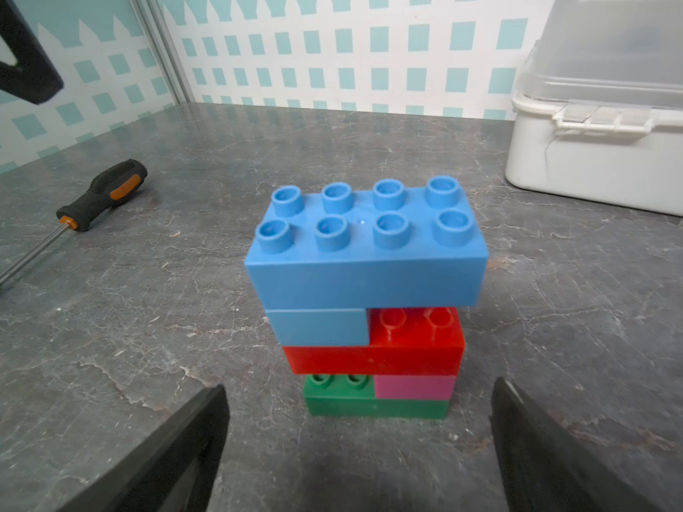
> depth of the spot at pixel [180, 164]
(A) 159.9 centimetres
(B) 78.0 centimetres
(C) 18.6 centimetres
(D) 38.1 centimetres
(D) 38.1 centimetres
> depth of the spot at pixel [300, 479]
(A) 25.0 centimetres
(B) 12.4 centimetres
(B) 12.4 centimetres
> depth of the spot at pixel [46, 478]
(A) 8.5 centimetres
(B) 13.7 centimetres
(B) 13.7 centimetres
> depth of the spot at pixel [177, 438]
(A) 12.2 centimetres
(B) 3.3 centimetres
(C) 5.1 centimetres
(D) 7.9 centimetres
(D) 7.9 centimetres
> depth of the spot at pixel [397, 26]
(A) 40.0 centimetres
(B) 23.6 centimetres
(A) 40.0 centimetres
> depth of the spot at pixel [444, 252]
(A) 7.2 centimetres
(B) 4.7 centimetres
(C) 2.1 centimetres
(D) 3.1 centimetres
(A) 7.2 centimetres
